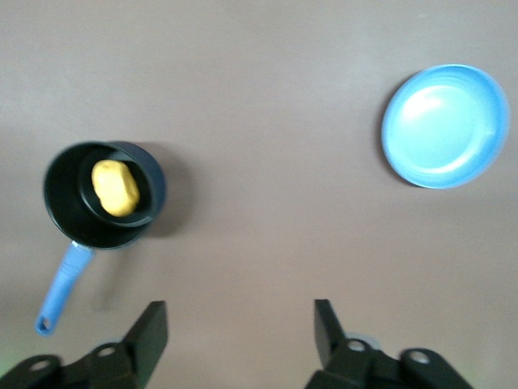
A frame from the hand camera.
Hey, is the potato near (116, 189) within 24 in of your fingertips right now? yes
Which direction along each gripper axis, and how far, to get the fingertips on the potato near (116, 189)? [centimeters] left by 21.8 cm; up by 3.1 cm; forward by 34.3 cm
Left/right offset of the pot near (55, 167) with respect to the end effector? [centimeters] left by 29.4 cm
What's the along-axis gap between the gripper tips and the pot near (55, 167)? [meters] 0.314 m
